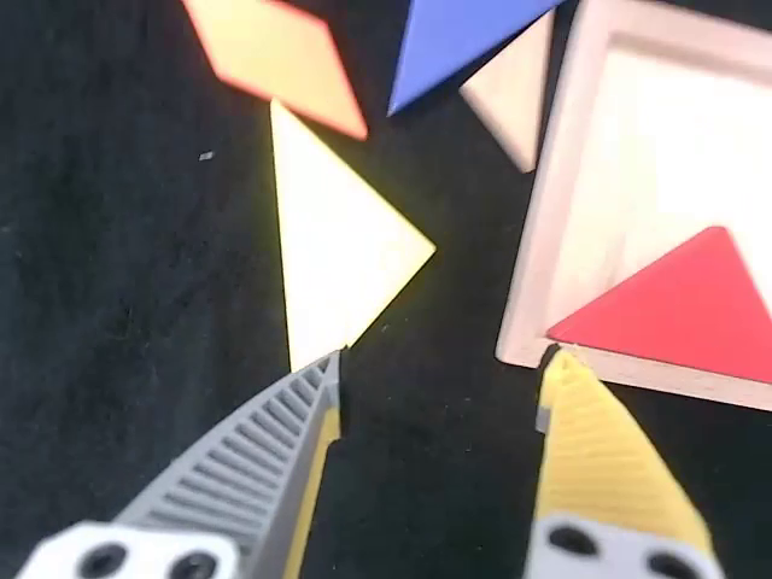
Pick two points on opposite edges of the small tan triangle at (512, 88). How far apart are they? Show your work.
Real size ≈ 2.5 cm
Endpoints: (465, 82), (543, 92)
Size in the image = √((543 − 465)² + (92 − 82)²) = 79 px
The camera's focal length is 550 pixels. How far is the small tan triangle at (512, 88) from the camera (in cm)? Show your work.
Distance = focal length × real size / size in the image = 550 × 2.5 / 79 = 17.4 cm
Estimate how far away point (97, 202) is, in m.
0.17
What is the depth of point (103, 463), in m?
0.18
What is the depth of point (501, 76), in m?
0.17
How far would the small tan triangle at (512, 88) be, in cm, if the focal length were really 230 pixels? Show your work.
Distance = focal length × real size / size in the image = 230 × 2.5 / 79 = 7.3 cm
